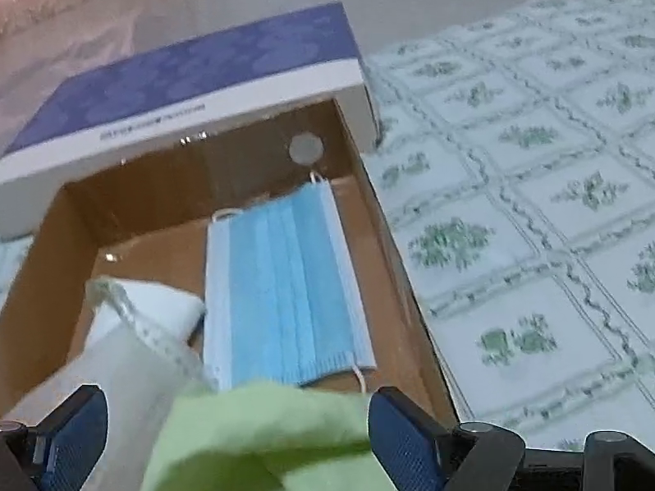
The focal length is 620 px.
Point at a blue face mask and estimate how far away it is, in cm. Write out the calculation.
Position in the image: (287, 318)
Edges: (207, 308), (353, 272)
Size in the image = √((353 − 207)² + (308 − 272)²) = 150 px
Physical size ≈ 9.0 cm
Depth = focal length × physical size / size in the image = 620 × 9.0 / 150 = 37.2 cm
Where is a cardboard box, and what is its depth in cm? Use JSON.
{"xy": [109, 114], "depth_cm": 55.6}
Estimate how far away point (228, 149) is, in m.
0.434
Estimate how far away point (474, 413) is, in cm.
25.2
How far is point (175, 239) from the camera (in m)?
0.449
